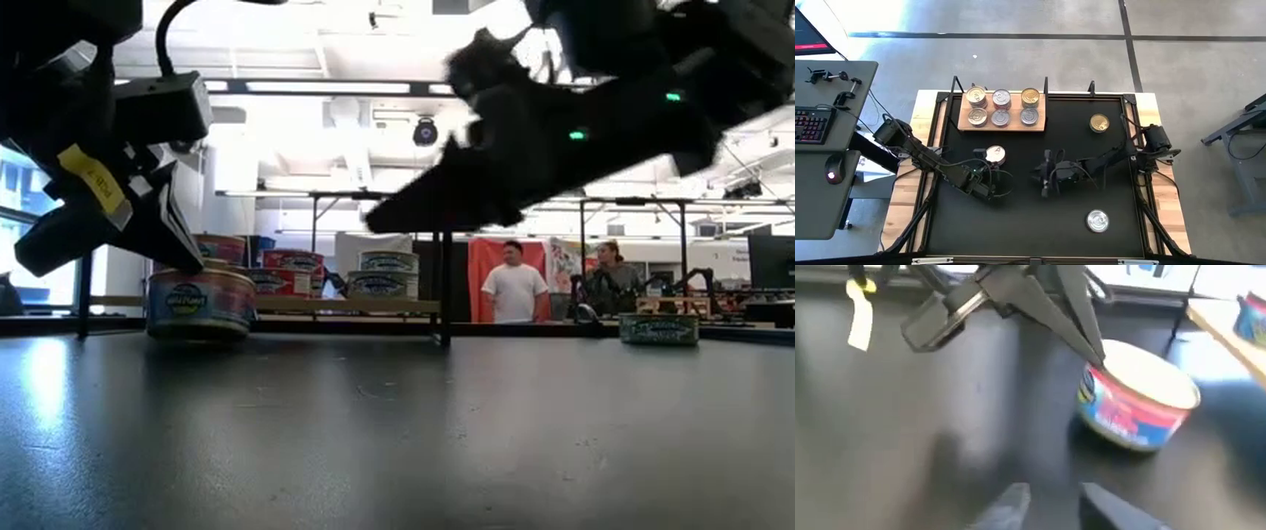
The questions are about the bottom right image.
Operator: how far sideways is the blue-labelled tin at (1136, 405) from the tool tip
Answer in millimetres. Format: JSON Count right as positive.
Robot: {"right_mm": 62}
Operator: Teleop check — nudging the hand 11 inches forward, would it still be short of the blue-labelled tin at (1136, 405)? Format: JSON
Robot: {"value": false}
